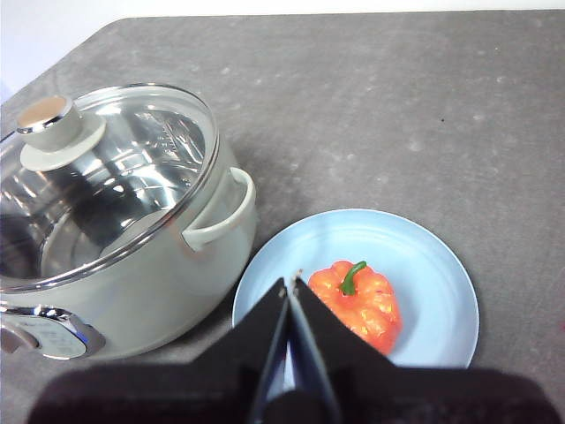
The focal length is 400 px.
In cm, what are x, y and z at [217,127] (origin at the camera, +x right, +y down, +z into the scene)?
(-6.2, -7.1, 34.1)

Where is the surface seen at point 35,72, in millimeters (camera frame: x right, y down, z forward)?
(-791, -430, 1243)

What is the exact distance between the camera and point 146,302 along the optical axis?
0.973 ft

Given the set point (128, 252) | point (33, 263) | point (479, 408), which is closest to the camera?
point (479, 408)

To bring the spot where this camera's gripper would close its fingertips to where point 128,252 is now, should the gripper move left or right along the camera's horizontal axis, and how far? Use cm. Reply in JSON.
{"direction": "left", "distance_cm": 10.7}

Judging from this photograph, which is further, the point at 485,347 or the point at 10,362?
the point at 10,362

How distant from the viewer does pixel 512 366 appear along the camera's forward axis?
29.9 cm

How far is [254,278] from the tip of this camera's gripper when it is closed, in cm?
24.5

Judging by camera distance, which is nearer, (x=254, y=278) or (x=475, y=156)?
(x=254, y=278)

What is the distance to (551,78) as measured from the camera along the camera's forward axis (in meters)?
0.497

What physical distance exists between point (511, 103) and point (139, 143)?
43.3 cm

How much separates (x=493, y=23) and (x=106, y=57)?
712mm

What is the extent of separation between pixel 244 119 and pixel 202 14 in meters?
0.428

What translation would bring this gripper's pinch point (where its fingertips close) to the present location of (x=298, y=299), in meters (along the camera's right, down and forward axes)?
(0.003, -0.001, -0.023)

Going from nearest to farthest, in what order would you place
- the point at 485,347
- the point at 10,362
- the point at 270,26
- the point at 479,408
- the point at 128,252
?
the point at 479,408 → the point at 128,252 → the point at 485,347 → the point at 10,362 → the point at 270,26

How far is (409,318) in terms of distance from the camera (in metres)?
0.336

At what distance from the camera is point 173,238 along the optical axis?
0.285 m

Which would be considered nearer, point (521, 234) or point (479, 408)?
point (479, 408)

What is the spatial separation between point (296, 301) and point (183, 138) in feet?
1.070

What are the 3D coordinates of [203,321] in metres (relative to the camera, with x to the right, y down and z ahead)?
(-0.081, 0.105, 0.376)

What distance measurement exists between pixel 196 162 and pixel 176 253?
14.8cm

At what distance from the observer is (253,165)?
50.6 cm

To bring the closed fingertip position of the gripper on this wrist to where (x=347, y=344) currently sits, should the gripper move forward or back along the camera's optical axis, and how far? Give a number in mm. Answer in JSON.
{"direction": "back", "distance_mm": 47}

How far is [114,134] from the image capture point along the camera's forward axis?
411 millimetres

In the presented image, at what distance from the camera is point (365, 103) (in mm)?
541

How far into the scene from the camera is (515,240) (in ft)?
1.196

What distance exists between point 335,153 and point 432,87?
169 millimetres
